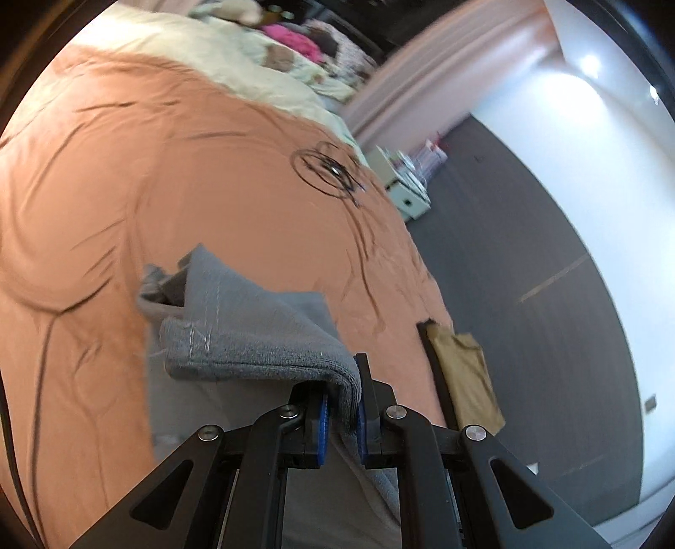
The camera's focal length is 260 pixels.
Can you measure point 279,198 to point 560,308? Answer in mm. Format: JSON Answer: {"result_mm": 1432}
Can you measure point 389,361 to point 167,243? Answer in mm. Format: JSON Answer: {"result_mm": 429}
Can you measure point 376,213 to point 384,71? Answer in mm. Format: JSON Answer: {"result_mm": 1061}
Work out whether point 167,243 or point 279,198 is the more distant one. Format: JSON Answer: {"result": "point 279,198"}
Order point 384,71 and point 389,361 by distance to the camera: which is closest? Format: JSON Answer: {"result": "point 389,361"}
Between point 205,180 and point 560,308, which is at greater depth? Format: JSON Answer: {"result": "point 560,308"}
